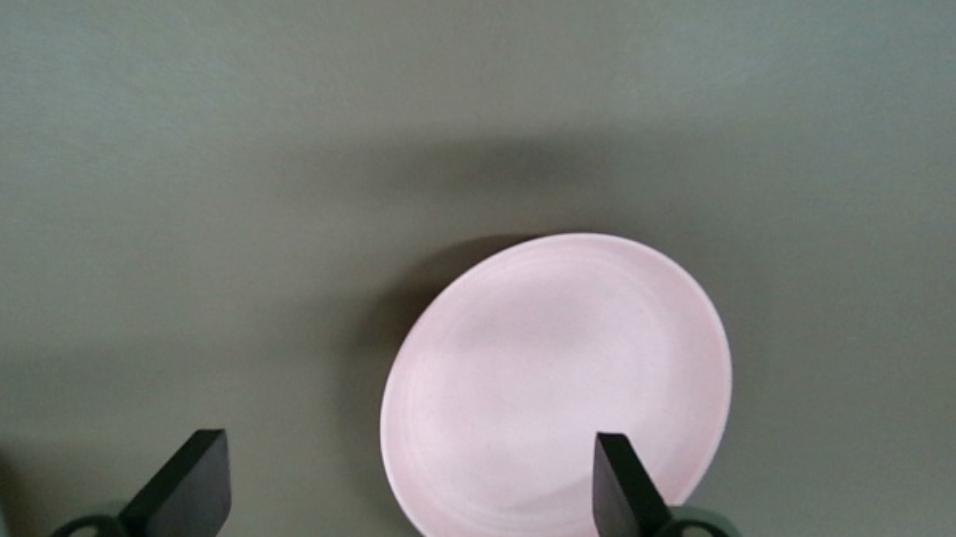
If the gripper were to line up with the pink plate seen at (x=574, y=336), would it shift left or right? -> right
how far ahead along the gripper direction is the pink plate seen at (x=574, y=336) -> about 18.8 centimetres
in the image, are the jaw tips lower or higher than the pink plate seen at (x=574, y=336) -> lower
